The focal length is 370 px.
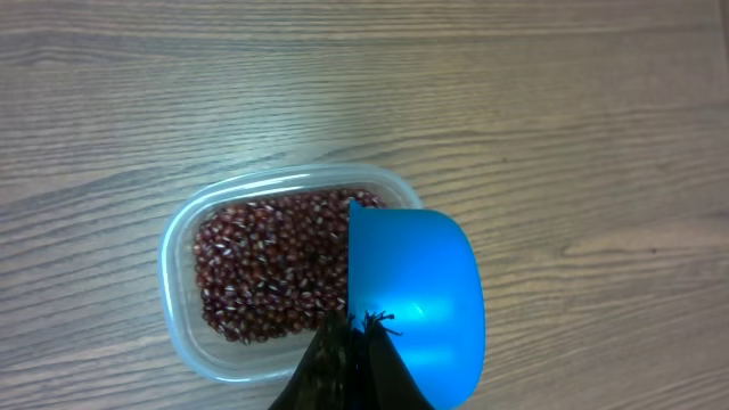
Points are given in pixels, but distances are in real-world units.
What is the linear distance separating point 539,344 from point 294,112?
30.0 cm

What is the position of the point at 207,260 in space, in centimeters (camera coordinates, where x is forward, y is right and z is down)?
(23.2, -9.7, 3.6)

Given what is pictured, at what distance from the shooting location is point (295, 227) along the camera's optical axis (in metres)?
0.239

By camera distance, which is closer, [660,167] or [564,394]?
[564,394]

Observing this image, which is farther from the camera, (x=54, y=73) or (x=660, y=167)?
(x=660, y=167)

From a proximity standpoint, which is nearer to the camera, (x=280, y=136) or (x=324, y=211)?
(x=324, y=211)

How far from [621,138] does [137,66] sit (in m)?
0.437

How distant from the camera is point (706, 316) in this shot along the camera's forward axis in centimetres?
38.9

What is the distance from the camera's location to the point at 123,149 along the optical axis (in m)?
0.260

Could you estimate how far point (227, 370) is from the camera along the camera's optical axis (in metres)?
0.211

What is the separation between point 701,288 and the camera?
1.273 feet

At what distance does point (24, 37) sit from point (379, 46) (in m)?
0.251

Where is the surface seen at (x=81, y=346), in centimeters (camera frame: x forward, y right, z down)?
(25.0, -19.2, 9.9)

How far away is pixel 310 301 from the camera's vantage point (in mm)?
240

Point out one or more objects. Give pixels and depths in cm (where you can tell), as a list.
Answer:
- blue scoop (416,302)
- red-brown beans (268,268): 23.5 cm

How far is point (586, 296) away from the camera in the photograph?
0.352 m

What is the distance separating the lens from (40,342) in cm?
24.5

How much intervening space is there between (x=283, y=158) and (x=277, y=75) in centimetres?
6.5
